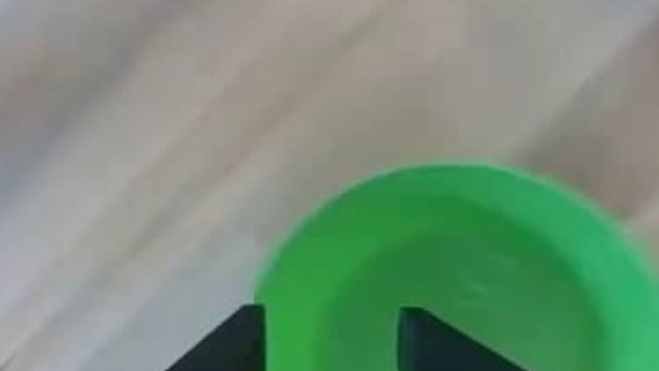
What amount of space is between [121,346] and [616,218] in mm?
196

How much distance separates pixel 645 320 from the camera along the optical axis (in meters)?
0.209

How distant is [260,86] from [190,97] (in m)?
0.029

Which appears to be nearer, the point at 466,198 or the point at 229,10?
the point at 466,198

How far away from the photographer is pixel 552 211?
0.718 feet

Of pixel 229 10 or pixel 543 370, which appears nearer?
pixel 543 370

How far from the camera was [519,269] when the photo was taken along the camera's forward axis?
0.221 metres

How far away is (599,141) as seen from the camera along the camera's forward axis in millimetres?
228

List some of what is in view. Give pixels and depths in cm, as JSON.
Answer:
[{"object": "green bowl", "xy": [501, 331], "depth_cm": 21.8}]

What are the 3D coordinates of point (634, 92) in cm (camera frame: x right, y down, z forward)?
(11.2, -3.4, 23.0)

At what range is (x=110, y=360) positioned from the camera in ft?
0.749

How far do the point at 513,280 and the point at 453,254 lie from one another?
0.077 feet

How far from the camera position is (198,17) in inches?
9.77

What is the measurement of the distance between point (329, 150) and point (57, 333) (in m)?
0.134

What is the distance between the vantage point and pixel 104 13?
0.827 feet

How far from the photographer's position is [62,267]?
0.236 metres

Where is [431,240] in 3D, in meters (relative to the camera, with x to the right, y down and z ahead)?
(0.038, 0.021, 0.225)
